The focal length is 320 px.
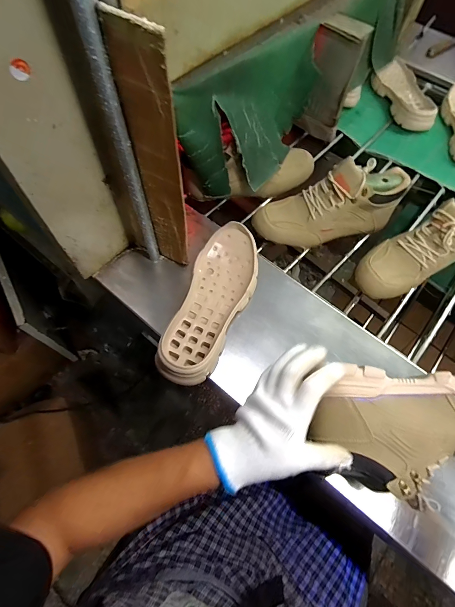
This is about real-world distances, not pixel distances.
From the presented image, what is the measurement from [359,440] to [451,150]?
0.757 m

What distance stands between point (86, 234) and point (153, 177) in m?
0.142

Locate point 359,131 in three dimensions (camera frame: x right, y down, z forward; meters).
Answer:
(0.336, -0.440, 0.818)

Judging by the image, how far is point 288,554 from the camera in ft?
1.674

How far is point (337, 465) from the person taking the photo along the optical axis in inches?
14.74

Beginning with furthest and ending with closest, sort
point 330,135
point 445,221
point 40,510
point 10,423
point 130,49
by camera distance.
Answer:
1. point 10,423
2. point 330,135
3. point 445,221
4. point 40,510
5. point 130,49

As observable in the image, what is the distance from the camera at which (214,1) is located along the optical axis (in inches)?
16.58

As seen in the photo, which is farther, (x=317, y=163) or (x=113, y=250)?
(x=317, y=163)

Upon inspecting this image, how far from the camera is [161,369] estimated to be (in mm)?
464

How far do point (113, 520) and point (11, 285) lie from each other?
566 mm

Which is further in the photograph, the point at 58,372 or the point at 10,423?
the point at 58,372

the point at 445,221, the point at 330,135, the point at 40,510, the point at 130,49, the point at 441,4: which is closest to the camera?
the point at 130,49

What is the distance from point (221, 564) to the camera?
0.462m

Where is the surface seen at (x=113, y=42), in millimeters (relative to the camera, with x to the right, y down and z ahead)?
(-108, -245, 301)

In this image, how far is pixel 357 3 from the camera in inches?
27.36

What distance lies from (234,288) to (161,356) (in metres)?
0.178

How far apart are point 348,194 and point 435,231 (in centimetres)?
16.0

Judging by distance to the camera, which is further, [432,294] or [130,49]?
[432,294]

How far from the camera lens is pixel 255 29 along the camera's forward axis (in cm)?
52.2

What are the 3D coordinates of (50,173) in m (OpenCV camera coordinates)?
(-0.214, -0.157, 0.387)

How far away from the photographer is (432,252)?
1.838 feet

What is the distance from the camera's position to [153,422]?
109.4 centimetres

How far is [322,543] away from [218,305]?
43.2 cm
